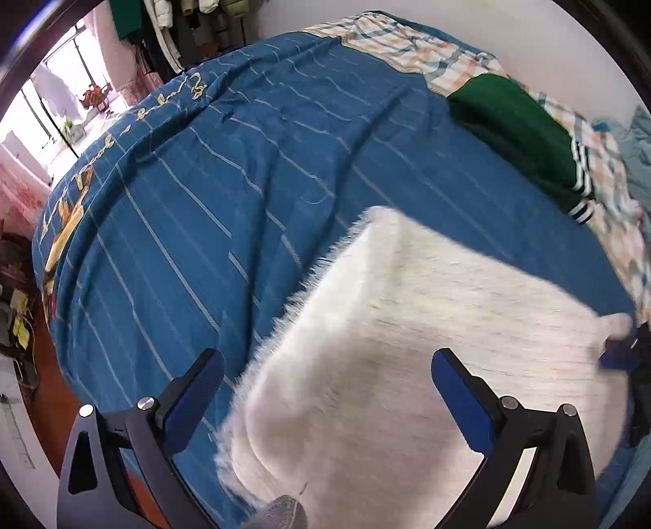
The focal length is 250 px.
Of the spot at (409, 138) and the spot at (336, 423), which has the smaller depth?
1: the spot at (336, 423) 2: the spot at (409, 138)
1
Which is farther out, the spot at (122, 369) or the spot at (521, 201)?
1: the spot at (122, 369) 2: the spot at (521, 201)
2
Can you tell how far the spot at (480, 289) is from the camera?
1: 236 mm 2: 58 mm 3: 93 mm 4: 148 mm
1
Taking 400 mm as the threshold, is the spot at (323, 339) beyond it from the camera?
1: Yes 2: No
2
Find the real distance, not the image one, between the spot at (480, 289) and the spot at (336, 423).
1: 406 mm 2: 201 mm
2
